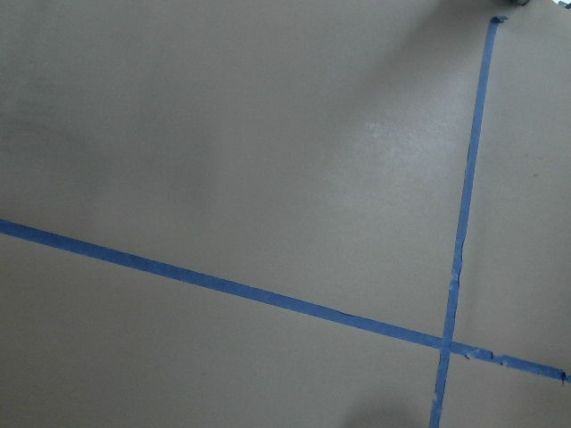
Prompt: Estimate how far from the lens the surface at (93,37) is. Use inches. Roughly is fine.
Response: around 13 inches

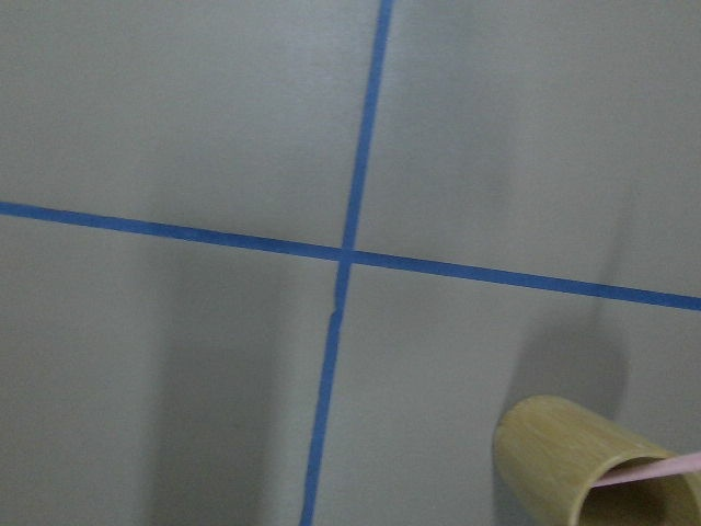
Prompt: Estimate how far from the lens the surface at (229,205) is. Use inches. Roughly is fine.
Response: around 15 inches

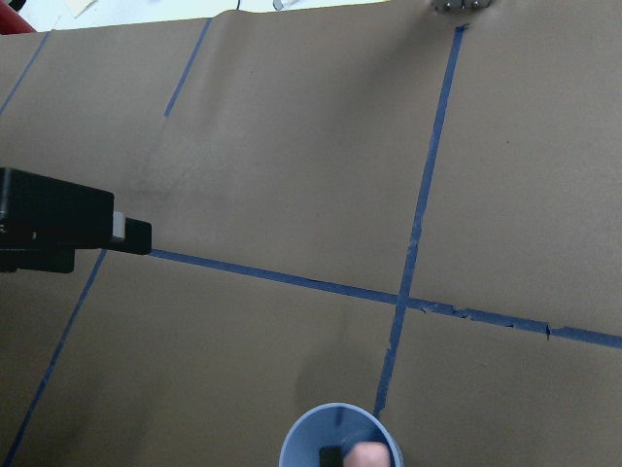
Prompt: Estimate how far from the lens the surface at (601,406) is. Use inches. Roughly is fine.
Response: around 14 inches

